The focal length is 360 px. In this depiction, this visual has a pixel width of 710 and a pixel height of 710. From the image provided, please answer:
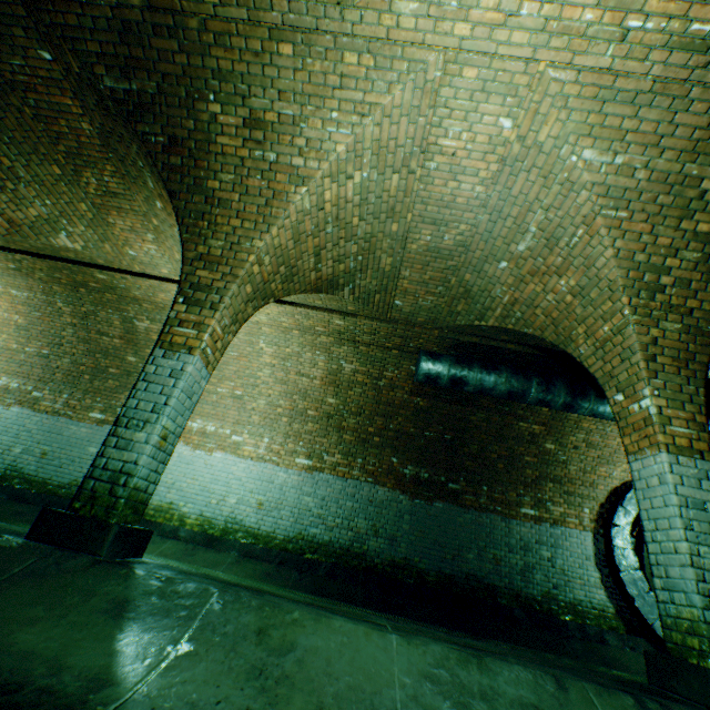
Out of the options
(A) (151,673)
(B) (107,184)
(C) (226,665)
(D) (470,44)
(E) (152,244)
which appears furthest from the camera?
(E) (152,244)

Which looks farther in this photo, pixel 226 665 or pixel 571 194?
pixel 571 194

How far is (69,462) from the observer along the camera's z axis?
7.84 meters

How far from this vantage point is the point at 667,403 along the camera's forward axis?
11.5 feet

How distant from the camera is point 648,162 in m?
3.40

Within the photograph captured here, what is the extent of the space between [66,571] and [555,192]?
5.39 m

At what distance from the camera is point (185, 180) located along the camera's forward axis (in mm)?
4043

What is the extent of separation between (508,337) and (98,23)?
671cm

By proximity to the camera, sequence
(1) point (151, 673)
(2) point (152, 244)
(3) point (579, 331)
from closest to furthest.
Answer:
(1) point (151, 673) < (3) point (579, 331) < (2) point (152, 244)

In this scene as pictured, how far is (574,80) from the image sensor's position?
3127mm

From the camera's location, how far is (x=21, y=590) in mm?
2156

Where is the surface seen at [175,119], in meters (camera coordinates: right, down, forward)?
(-1.95, -2.56, 3.86)

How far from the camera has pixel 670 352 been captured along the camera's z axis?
367 cm

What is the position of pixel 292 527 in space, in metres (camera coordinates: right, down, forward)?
(-1.30, 3.58, 7.36)

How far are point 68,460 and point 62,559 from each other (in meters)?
6.92

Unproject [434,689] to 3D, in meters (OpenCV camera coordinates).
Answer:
(0.46, 1.94, 2.05)

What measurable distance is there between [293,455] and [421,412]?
121 inches

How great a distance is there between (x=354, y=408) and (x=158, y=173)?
5789 mm

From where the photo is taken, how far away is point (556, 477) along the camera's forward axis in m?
7.91

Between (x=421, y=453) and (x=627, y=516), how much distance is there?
438cm

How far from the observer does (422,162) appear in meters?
4.05

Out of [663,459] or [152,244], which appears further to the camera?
[152,244]

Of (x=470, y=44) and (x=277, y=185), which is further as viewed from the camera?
(x=277, y=185)
